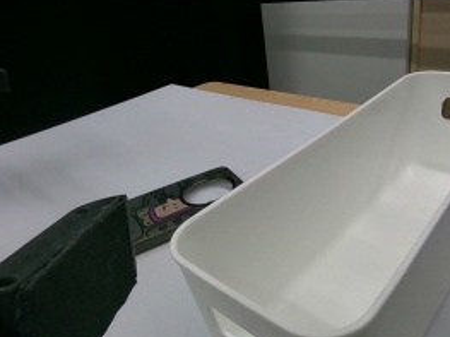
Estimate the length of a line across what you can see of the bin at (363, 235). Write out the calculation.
Real size: about 12.5 cm
Edge pixels: (321, 135), (438, 311)
Size in pixels = sqrt((438 - 321)^2 + (311 - 135)^2) = 211 px
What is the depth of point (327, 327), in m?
0.224
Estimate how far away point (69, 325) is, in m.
0.068
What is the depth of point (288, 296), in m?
0.247
